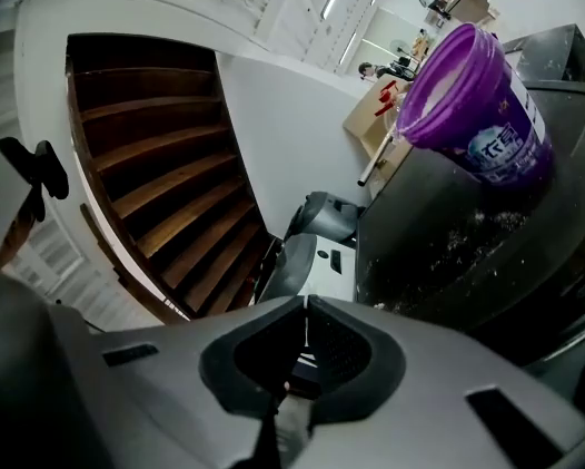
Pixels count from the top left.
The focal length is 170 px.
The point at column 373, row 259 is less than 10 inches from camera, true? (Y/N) N
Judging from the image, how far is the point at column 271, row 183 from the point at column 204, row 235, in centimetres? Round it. Around 83 centimetres, point to point.
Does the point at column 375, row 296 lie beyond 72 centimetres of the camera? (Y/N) N
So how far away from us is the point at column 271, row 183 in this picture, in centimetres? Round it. Roughly 170 centimetres.
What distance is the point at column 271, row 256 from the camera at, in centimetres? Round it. Close to 72 centimetres.
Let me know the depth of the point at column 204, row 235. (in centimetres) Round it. 137 centimetres or so.
